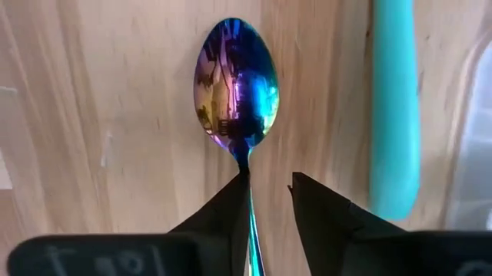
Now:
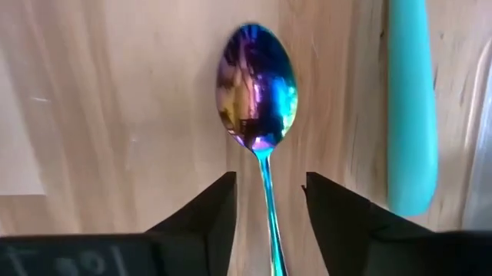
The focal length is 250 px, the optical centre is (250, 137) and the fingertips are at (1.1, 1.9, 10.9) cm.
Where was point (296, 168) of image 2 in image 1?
[276, 168]
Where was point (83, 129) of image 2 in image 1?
[55, 122]
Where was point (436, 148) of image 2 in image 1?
[418, 151]
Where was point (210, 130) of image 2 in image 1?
[187, 129]
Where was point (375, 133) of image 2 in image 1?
[358, 134]
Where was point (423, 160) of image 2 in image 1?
[406, 163]
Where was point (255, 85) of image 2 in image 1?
[235, 83]
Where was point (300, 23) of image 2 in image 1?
[284, 19]
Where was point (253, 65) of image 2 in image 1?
[233, 62]
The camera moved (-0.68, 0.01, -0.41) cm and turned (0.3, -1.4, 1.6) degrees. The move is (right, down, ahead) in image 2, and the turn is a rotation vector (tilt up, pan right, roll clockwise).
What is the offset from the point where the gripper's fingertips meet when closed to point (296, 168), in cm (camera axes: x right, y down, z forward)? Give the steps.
In image 1: (276, 168)
Lens distortion: small
With the camera's turn undone = (276, 168) rotated by (-0.3, 1.4, -1.6) degrees = (283, 169)
Disparity in x = 283 - 296 = -13 px
Pixels from centre = 283 - 250 = 33 px
Depth = (focal length · move right - pixels from centre · move ahead) / disparity = (250 · (-0.68) - 33 · (-0.41)) / (-13) = (-170 - (-13.53)) / (-13) = -156.47 / (-13) = 12.0 cm
Right of the camera = (x - centre x) · depth / focal length = (296 - 250) · 12.0 / 250 = 2.2 cm
Down from the camera = (y - centre y) · depth / focal length = (168 - 137) · 12.0 / 250 = 1.5 cm
From the fingertips = (right, down, depth) - fingertips = (2.2, 1.5, 12.0) - (1.1, 1.9, 10.9) = (1.1, -0.4, 1.1) cm
Between the fingers? maybe
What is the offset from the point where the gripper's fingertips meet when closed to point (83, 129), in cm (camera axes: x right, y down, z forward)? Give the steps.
In image 1: (55, 122)
Lens distortion: small
With the camera's turn undone = (55, 122) rotated by (-0.3, 1.4, -1.6) degrees = (64, 129)
Disparity in x = 64 - 83 = -19 px
Pixels from centre = 64 - 250 = -186 px
Depth = (focal length · move right - pixels from centre · move ahead) / disparity = (250 · (-0.68) - (-186) · (-0.41)) / (-19) = (-170 - 76.26) / (-19) = -246.26 / (-19) = 13.0 cm
Right of the camera = (x - centre x) · depth / focal length = (83 - 250) · 13.0 / 250 = -8.7 cm
Down from the camera = (y - centre y) · depth / focal length = (129 - 137) · 13.0 / 250 = -0.4 cm
From the fingertips = (right, down, depth) - fingertips = (-8.7, -0.4, 13.0) - (1.1, 1.9, 10.9) = (-9.8, -2.3, 2.1) cm
Between the fingers? no
